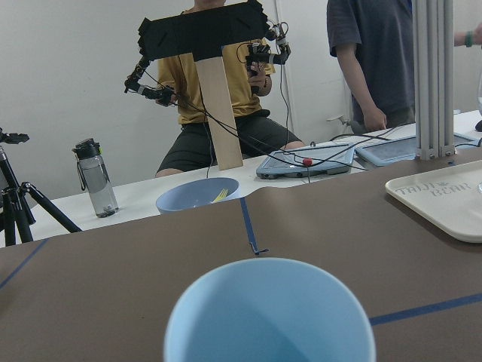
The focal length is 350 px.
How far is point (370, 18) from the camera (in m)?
1.464
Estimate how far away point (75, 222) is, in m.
1.059
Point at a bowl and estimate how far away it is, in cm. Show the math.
Location: (194, 194)
Edges: (156, 202), (239, 184)
Size in the image = sqrt((239 - 156)**2 + (202 - 184)**2) = 85 px
Real size ~ 19.6 cm
Distance = focal length * real size / size in the image = 350 * 19.6 / 85 = 80.7 cm
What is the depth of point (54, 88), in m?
2.316
